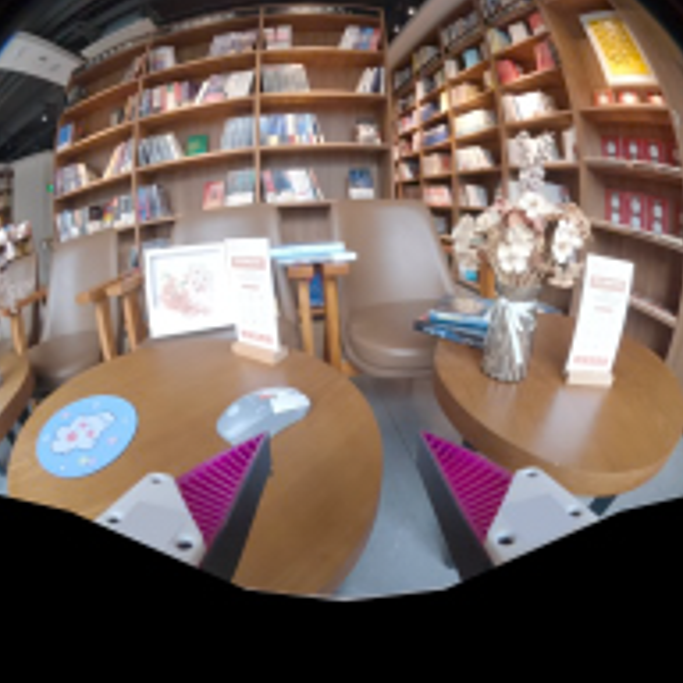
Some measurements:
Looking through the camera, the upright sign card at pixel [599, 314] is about 0.37m away.
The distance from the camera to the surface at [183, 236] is 1.03m.
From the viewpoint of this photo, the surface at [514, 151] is 1.75m away.
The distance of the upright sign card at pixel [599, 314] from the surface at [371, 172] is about 1.93m.
